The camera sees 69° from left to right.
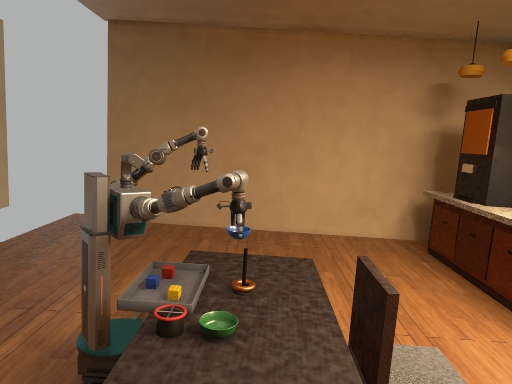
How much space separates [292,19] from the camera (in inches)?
206.27

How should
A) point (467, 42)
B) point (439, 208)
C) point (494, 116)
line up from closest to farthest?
point (494, 116) < point (439, 208) < point (467, 42)

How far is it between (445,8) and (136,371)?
505.1cm

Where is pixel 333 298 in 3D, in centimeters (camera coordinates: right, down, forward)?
(75.8, 104.2, 365.1)

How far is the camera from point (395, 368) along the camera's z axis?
179.5 centimetres

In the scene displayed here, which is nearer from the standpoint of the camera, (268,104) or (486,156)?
(486,156)

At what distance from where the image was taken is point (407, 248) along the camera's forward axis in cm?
563.4

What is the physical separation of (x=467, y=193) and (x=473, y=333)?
2076mm

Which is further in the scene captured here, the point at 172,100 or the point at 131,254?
the point at 172,100

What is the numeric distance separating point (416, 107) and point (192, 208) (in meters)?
3.92

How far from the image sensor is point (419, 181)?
601.5 cm

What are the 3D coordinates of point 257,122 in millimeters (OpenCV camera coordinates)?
(24, -1107, 5940)

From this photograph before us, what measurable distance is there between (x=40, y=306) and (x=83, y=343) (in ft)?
4.01

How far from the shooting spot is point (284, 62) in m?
5.80

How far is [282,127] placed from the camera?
5.94 meters

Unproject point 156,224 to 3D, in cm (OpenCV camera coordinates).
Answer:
(-163.2, 53.3, 612.1)

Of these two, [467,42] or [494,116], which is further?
[467,42]

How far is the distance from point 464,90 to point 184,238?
4.85 m

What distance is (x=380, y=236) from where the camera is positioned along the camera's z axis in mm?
6158

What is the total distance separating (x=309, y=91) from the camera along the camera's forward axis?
5.86 metres

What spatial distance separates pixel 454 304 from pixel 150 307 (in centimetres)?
327.5

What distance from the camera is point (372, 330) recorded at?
1.63m

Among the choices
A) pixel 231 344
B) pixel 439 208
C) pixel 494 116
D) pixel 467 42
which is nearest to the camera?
pixel 231 344
